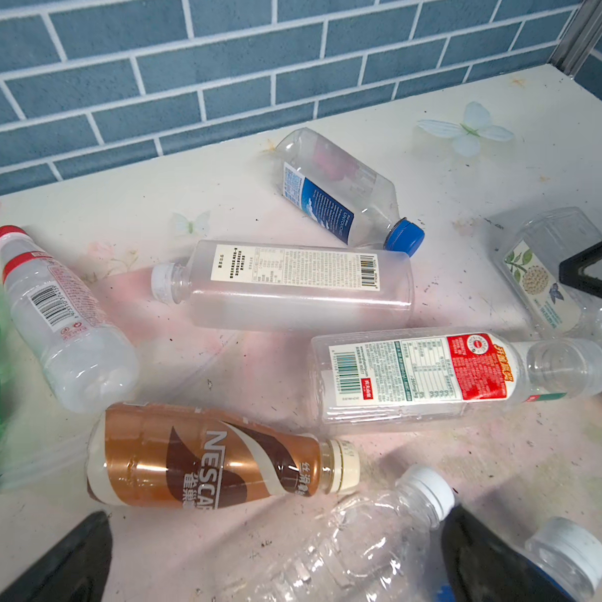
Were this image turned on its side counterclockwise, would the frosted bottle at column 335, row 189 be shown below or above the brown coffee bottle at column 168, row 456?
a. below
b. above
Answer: b. above
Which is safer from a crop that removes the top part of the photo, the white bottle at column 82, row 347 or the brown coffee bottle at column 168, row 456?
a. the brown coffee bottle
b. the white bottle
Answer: a. the brown coffee bottle
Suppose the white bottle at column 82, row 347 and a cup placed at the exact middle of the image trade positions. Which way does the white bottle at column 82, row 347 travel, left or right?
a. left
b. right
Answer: b. right
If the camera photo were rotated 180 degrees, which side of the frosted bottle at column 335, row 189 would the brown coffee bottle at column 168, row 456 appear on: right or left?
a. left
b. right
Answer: b. right
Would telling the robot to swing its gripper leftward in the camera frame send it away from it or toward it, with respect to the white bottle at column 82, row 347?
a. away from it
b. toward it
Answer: b. toward it
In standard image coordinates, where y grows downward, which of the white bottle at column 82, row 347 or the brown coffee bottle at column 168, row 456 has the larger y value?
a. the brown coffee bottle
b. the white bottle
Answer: a. the brown coffee bottle
